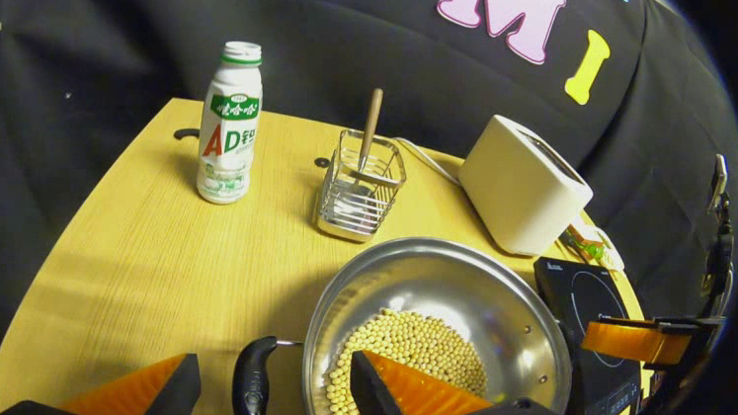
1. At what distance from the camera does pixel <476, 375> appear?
Approximately 0.270 m.
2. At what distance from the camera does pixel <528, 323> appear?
Approximately 0.289 m.
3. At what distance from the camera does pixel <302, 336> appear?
Approximately 0.243 m.
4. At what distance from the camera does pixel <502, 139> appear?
Approximately 0.513 m.
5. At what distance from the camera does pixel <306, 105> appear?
Approximately 0.630 m.
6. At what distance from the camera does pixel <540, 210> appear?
Approximately 0.429 m.
